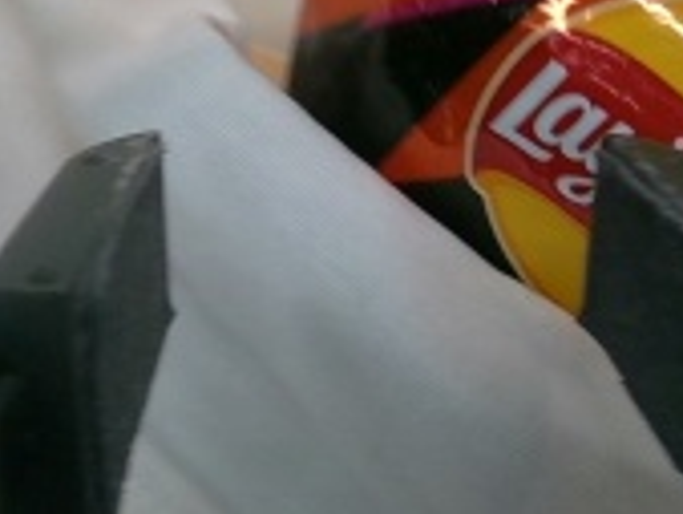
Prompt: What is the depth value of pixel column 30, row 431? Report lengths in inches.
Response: The camera is 3.0 inches from pixel column 30, row 431.

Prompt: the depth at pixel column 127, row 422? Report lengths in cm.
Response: 9.0 centimeters from the camera.

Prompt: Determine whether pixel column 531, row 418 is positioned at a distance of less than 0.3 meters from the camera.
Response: Yep.

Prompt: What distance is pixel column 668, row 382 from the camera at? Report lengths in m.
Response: That's 0.092 meters.

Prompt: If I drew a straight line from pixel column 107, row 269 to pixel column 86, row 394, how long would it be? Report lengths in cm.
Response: Roughly 1.1 centimeters.

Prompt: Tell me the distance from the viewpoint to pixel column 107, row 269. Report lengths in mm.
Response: 79 millimeters.

